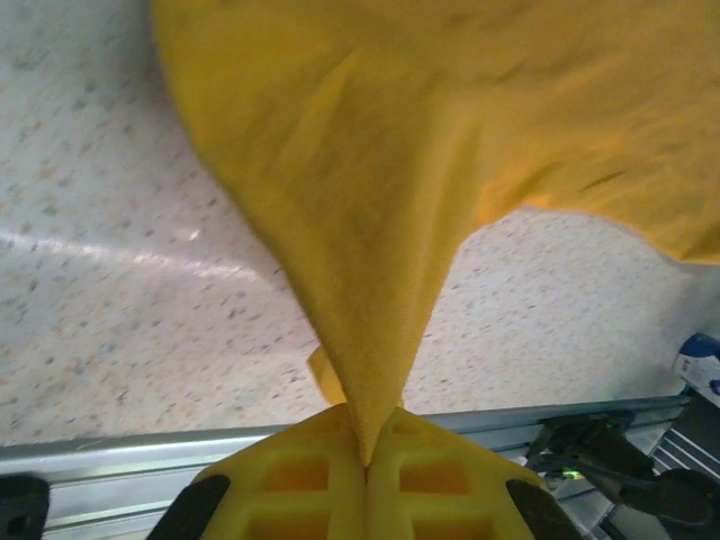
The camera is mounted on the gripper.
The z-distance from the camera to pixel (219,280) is 0.19 metres.
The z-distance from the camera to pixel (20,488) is 0.18 metres.
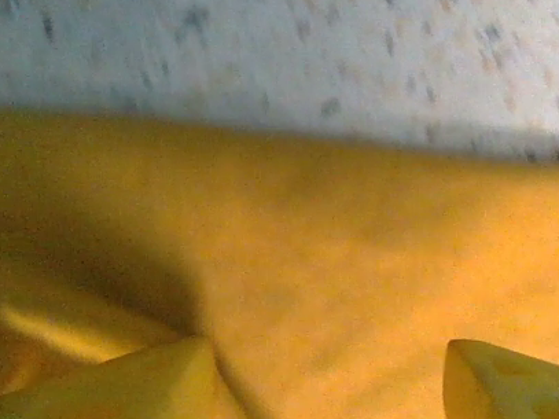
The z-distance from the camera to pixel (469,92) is 0.10 metres.
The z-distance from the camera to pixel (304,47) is 0.09 metres.
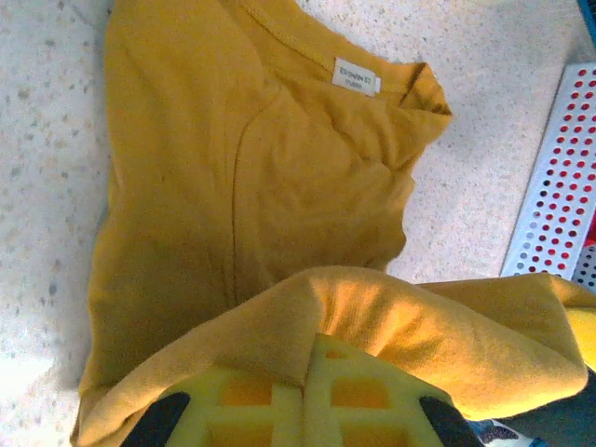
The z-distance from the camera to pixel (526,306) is 0.18 metres.
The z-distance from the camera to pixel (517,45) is 0.39 metres.
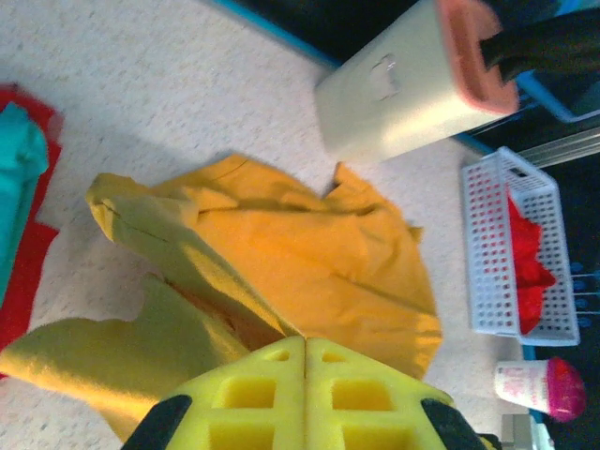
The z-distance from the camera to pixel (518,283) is 0.70 metres.
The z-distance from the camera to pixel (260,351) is 0.08 metres.
